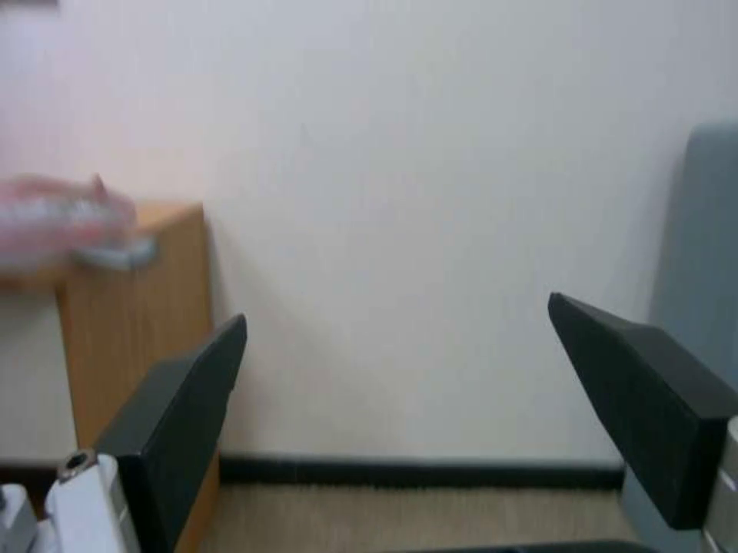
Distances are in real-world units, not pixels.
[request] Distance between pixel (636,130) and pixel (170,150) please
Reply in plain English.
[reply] The Euclidean distance from pixel (636,130) to pixel (170,150) measures 0.815 m.
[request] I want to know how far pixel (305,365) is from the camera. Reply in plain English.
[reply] The distance from the camera to pixel (305,365) comes out to 0.736 m.
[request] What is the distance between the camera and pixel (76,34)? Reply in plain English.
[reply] In this image, the depth of pixel (76,34) is roughly 0.612 m.
